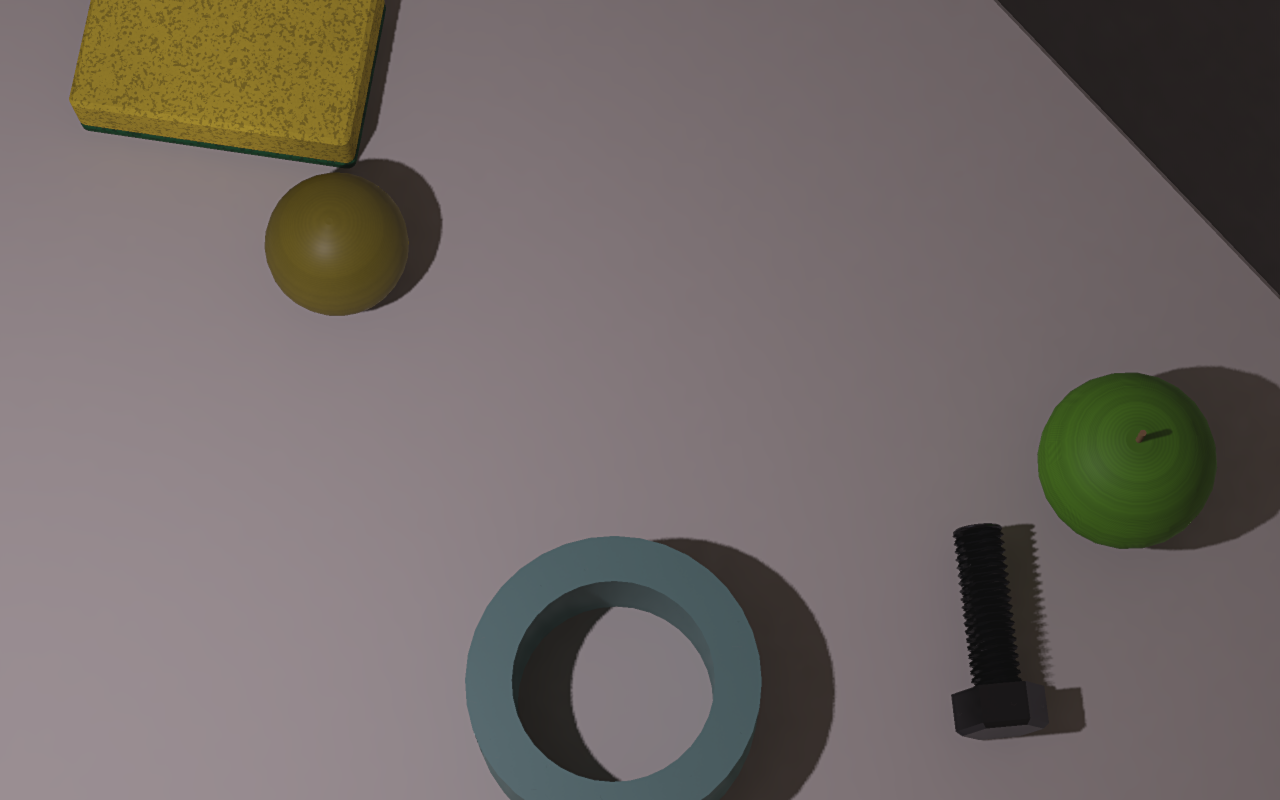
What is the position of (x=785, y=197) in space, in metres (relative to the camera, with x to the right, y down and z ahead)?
(0.059, -0.082, 1.239)

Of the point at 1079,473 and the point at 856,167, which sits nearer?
the point at 1079,473

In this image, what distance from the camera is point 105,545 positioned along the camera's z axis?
1.202 metres

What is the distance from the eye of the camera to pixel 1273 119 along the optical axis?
1.927 m

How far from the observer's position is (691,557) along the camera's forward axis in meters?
1.199

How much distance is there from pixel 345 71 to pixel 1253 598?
0.417 metres

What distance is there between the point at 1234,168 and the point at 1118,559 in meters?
0.888

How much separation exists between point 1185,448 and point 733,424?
0.181 meters

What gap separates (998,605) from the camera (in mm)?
1168

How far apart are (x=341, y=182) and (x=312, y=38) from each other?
2.87 inches

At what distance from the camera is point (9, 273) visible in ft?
4.044

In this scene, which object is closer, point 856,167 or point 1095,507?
point 1095,507

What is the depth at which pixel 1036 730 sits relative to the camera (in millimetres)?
1166

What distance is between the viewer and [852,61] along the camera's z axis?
1.254 m

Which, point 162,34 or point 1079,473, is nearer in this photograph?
point 1079,473

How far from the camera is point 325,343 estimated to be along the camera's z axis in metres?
1.224

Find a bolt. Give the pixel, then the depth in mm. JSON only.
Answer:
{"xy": [991, 645], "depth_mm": 1164}

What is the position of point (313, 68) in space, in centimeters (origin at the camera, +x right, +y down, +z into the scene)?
(-13.1, -13.3, 122.3)
